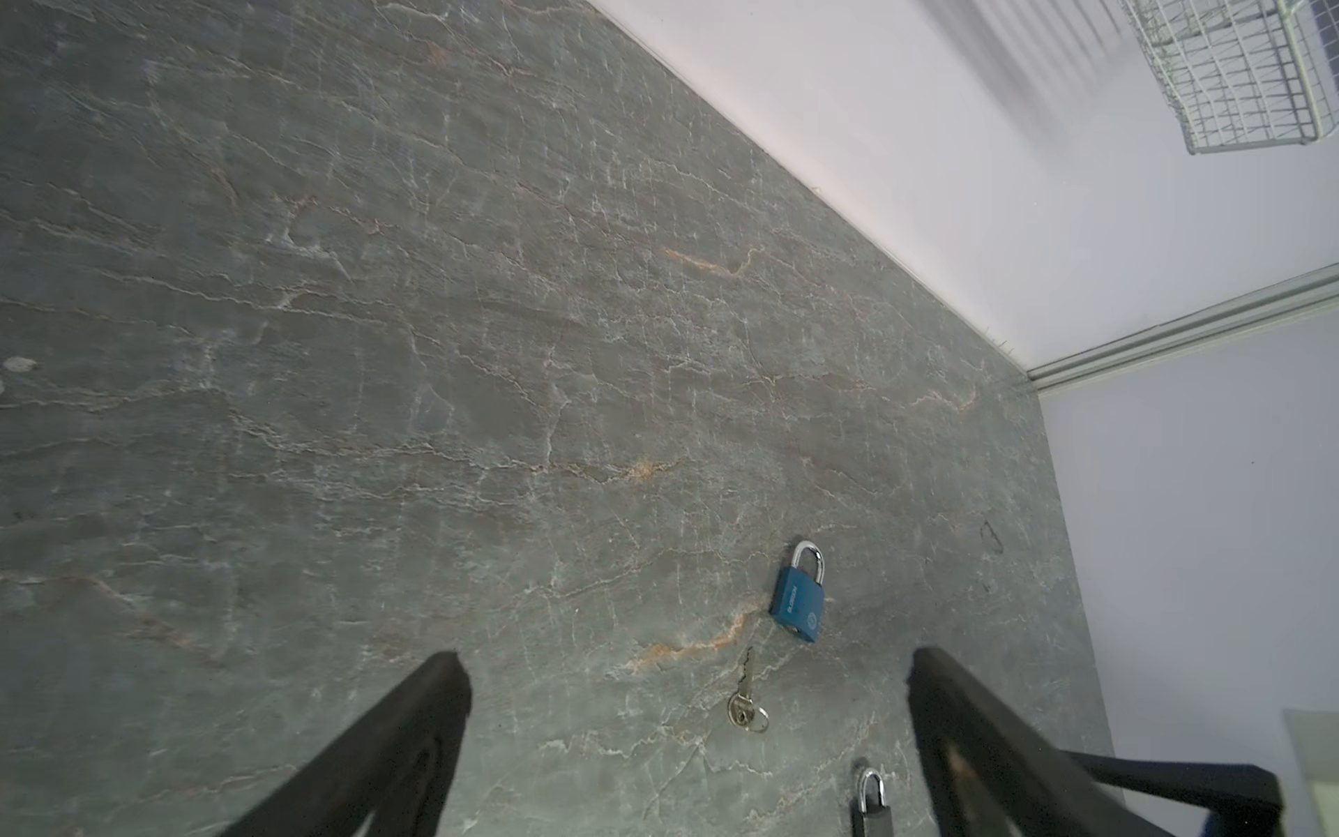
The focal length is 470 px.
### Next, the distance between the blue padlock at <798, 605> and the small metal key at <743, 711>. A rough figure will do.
0.07 metres.

